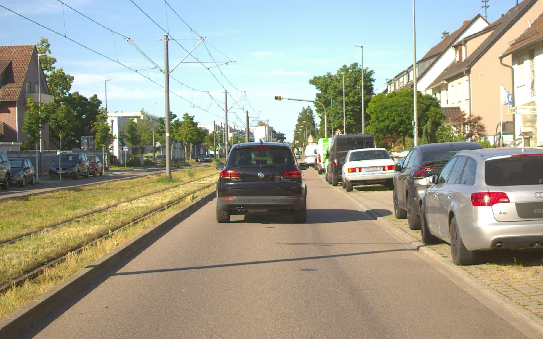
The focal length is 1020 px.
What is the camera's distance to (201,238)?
681 inches

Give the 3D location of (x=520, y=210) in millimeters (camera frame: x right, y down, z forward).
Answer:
(2919, 474, 11921)

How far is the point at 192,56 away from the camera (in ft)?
161

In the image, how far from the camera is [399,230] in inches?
744

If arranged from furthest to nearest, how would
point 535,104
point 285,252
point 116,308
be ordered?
point 535,104, point 285,252, point 116,308

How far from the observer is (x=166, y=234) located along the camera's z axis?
18.0 metres

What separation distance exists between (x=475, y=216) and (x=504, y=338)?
4.24 m

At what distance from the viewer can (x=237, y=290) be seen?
35.9ft

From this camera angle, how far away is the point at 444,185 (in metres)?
14.8

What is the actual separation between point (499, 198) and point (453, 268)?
1.40m

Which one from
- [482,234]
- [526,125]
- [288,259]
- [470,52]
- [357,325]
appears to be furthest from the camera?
[470,52]

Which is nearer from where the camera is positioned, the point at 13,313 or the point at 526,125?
the point at 13,313

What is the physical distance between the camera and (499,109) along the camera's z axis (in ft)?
204

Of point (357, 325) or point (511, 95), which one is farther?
point (511, 95)

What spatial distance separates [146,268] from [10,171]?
1432 inches

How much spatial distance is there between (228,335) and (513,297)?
341 centimetres

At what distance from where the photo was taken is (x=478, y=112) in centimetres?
5669

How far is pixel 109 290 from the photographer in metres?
10.9

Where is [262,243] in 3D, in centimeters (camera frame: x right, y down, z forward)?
(-14, 118, 1629)

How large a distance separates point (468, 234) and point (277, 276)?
7.95 ft

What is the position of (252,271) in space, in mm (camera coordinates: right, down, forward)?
(-240, 1267, 12716)

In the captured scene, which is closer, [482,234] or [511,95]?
[482,234]

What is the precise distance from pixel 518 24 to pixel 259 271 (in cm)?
5266
